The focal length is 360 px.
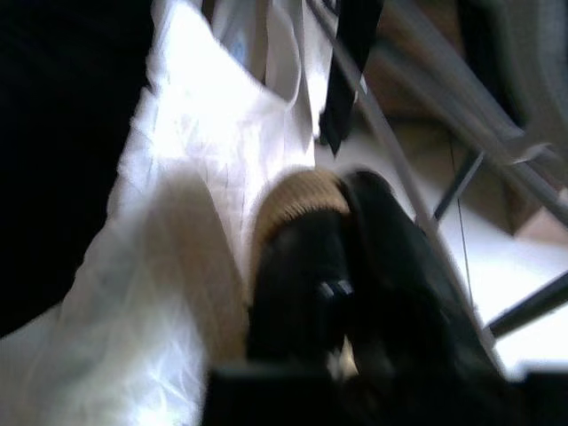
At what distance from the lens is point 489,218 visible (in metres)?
0.850

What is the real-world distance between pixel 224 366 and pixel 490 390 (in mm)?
41

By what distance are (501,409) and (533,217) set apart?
88.5cm

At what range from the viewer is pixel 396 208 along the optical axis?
7.1cm

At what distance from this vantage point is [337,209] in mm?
69

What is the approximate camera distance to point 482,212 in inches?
33.72

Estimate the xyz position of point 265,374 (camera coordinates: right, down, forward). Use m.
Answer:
(-0.003, 0.025, 0.054)

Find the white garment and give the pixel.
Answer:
[194,178]

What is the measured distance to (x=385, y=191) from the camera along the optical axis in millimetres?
77

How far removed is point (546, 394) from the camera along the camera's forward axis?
5.3 cm

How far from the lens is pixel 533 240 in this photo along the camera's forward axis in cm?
79.7

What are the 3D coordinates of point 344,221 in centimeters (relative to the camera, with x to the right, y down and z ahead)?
(1.2, 0.3, 6.8)

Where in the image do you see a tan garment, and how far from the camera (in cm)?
(298, 194), 6.8 cm

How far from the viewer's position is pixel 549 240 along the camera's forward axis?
0.785 metres
